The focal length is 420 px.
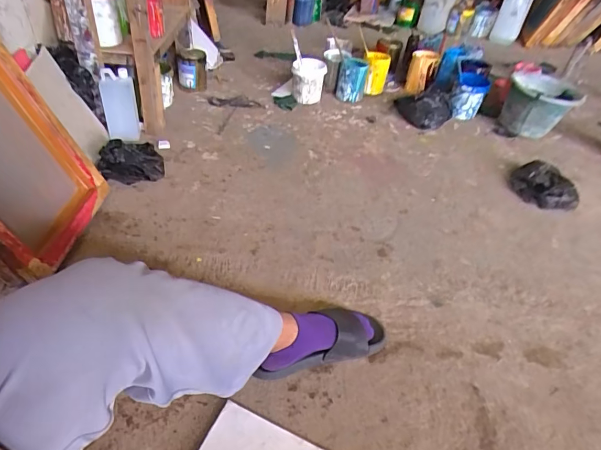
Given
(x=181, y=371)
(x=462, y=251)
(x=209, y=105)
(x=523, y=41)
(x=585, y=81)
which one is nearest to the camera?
(x=181, y=371)

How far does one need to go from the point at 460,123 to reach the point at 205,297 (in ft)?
4.311

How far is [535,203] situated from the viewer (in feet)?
4.091

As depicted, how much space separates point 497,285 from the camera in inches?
39.47

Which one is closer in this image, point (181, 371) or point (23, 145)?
point (181, 371)

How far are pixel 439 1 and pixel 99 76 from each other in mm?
1556

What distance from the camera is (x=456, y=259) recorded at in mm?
1050

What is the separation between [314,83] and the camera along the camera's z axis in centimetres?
153.4

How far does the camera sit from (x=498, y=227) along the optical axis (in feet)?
3.785

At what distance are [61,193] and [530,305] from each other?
44.01 inches

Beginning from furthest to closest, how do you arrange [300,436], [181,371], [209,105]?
1. [209,105]
2. [300,436]
3. [181,371]

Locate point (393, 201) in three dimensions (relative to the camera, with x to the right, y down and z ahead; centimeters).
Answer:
(25.3, -6.0, 121.8)

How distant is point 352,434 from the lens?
704 millimetres

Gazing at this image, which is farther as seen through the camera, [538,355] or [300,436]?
[538,355]

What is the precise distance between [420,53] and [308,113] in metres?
0.487

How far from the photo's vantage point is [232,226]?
3.481 feet

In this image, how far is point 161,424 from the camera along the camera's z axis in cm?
67.0

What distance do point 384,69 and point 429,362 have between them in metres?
1.130

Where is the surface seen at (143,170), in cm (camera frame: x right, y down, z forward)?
(-44.1, -15.0, 113.9)

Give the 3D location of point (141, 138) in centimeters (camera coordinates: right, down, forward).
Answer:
(-51.4, -27.5, 131.6)

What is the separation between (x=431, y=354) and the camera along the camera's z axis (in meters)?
0.847

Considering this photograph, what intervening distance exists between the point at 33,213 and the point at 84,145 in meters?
0.329

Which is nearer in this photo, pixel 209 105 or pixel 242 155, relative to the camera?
pixel 242 155
